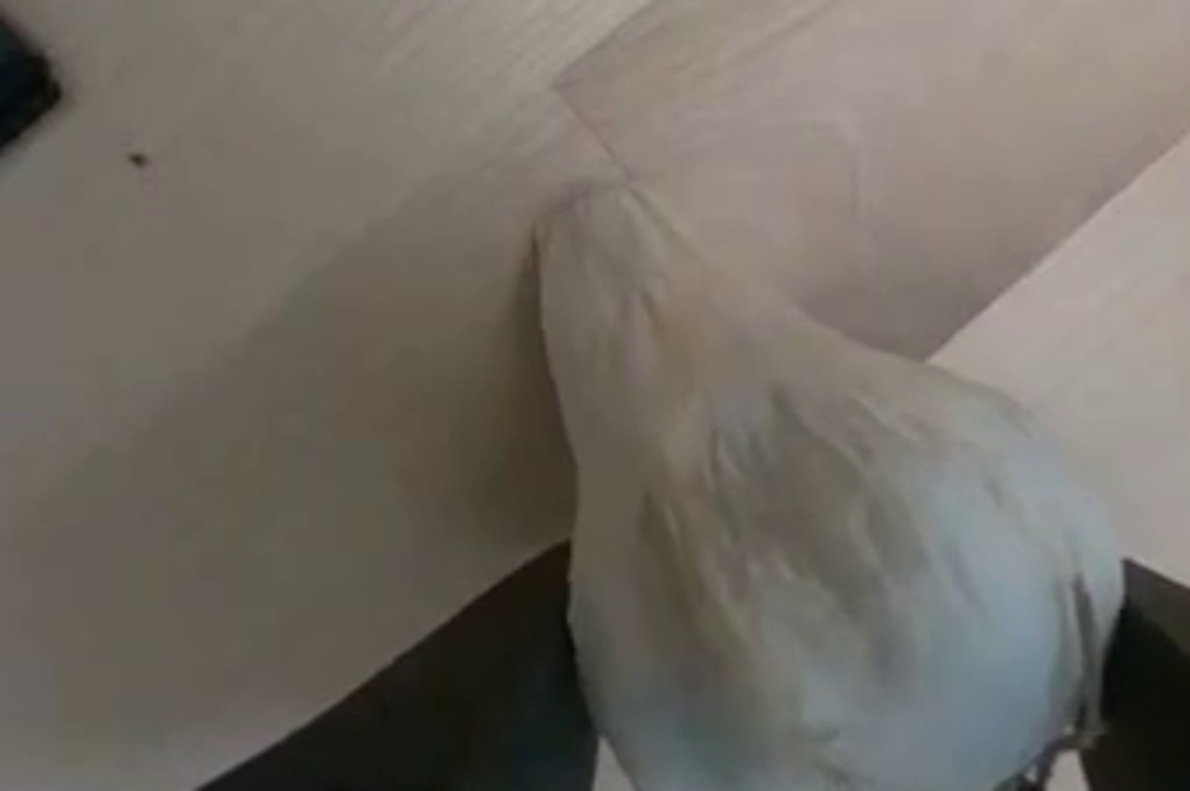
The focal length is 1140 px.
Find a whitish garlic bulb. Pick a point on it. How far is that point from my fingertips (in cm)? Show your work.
Where the fingertips would meet: pixel (846, 602), depth ≈ 10.9 cm
Whitish garlic bulb: pixel (813, 593), depth ≈ 8.5 cm
Ahead = object depth − fingertip depth = 8.5 − 10.9 = -2.4 cm
Right of the fingertips ≈ -0.5 cm
Down from the fingertips ≈ -0.5 cm
Distance = √(ahead² + right² + down²) = √((-2.4)² + (-0.5)² + (-0.5)²) = 2.5 cm
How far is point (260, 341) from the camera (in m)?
0.113
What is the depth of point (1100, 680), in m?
0.095
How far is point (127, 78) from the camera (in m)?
0.109
